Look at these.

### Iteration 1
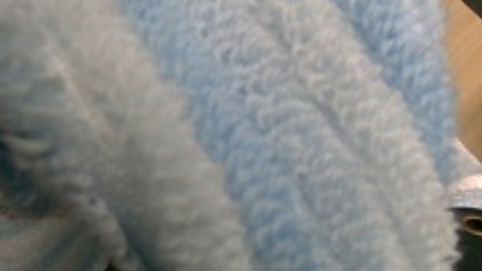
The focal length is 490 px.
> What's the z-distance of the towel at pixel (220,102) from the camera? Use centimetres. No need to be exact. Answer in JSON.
{"answer_cm": 6}
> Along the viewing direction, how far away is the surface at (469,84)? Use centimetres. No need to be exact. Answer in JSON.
{"answer_cm": 46}

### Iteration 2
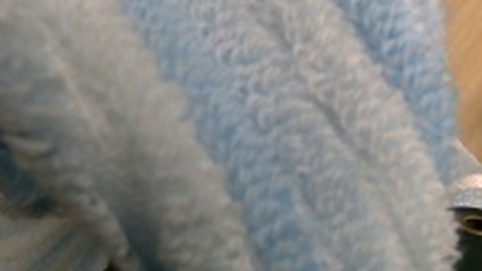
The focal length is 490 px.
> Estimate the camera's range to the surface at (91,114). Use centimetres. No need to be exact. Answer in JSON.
{"answer_cm": 6}
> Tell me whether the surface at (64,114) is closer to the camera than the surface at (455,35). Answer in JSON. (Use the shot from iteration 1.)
{"answer": true}
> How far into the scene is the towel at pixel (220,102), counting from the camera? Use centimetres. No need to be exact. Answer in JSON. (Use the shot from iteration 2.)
{"answer_cm": 6}
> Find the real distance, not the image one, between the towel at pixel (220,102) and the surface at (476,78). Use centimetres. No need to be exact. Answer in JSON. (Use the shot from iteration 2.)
{"answer_cm": 35}
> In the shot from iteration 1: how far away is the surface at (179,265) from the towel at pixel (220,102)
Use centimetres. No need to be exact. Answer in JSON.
{"answer_cm": 2}
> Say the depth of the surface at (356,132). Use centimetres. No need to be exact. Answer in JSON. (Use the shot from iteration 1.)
{"answer_cm": 6}
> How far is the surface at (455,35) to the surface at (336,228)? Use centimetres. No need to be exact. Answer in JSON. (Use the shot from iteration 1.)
{"answer_cm": 48}
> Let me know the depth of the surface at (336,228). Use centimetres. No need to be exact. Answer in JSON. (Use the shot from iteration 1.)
{"answer_cm": 6}
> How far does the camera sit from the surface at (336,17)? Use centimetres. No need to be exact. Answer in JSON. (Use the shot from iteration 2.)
{"answer_cm": 6}
